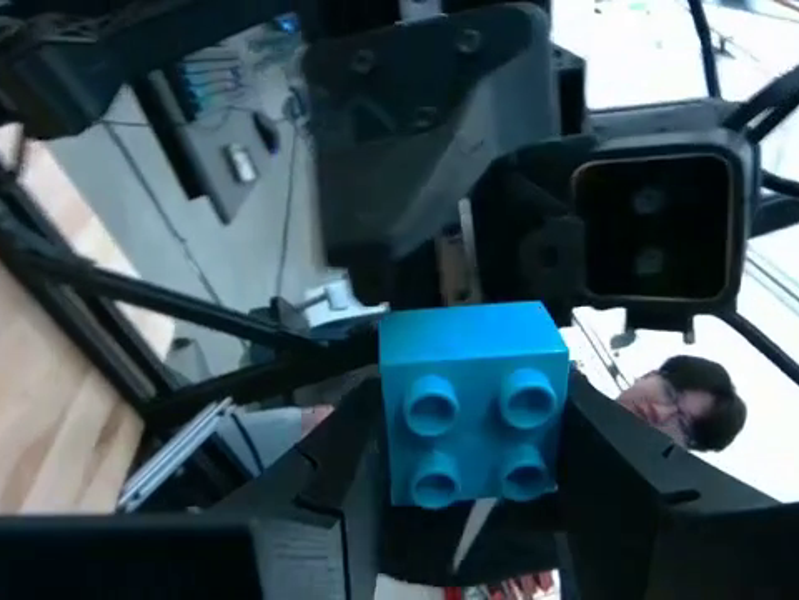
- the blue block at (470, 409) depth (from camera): 8.8 centimetres
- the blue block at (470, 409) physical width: 3.0 centimetres
